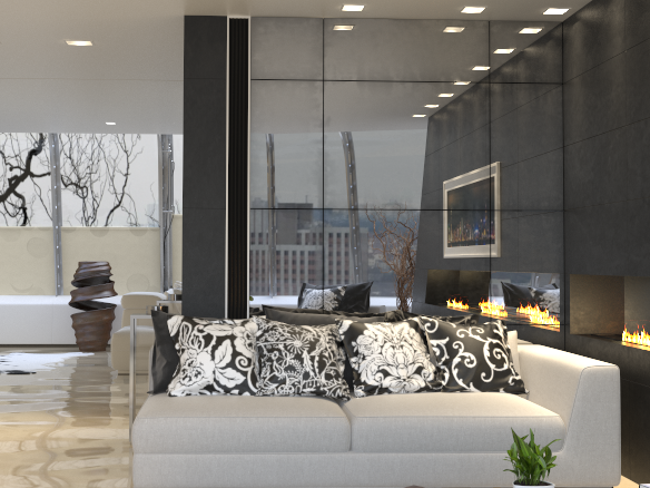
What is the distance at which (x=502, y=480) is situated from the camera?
535 centimetres

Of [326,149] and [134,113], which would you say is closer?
[326,149]

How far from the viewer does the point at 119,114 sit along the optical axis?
1107cm

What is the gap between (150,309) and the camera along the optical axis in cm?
670

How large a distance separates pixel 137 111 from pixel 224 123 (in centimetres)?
455

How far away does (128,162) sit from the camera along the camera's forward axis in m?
14.1

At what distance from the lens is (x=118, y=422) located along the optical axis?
24.6 feet

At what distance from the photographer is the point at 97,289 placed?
1329cm

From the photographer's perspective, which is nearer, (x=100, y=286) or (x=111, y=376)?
(x=111, y=376)

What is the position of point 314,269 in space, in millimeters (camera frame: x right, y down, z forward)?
(-73, 168, 6673)

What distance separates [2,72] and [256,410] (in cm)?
479

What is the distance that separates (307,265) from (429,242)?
84cm

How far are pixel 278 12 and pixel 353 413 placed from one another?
2775mm

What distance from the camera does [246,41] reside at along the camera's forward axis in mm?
6667

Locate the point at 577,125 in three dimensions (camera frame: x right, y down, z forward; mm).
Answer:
(1662, -785, 6597)

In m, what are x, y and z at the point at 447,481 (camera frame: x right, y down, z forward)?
(0.65, 1.26, 5.33)

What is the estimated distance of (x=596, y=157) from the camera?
20.6 feet

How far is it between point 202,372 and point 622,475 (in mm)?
2516

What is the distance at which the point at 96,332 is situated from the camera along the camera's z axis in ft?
43.7

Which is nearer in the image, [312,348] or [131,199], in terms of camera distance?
[312,348]

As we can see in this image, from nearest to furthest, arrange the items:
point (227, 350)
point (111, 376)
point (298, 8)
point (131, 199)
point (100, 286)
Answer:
point (227, 350), point (298, 8), point (111, 376), point (100, 286), point (131, 199)

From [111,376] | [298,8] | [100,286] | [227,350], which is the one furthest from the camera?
[100,286]

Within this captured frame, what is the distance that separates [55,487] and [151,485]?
59 cm
